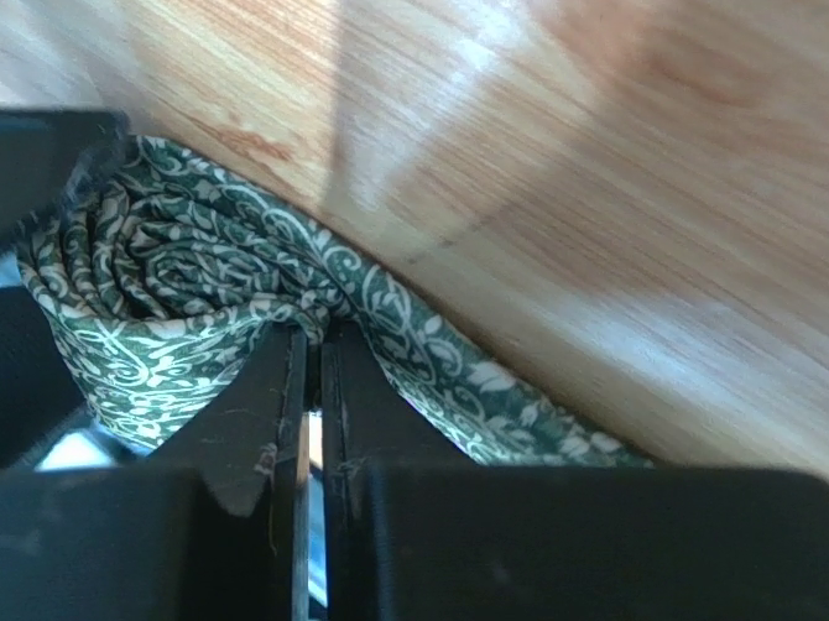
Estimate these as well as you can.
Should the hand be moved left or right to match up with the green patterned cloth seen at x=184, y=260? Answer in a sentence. The lateral correction needed for the green patterned cloth seen at x=184, y=260 is to the left.
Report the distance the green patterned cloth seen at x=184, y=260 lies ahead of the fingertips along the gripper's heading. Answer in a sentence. The approach depth from the fingertips to the green patterned cloth seen at x=184, y=260 is about 0.6cm.
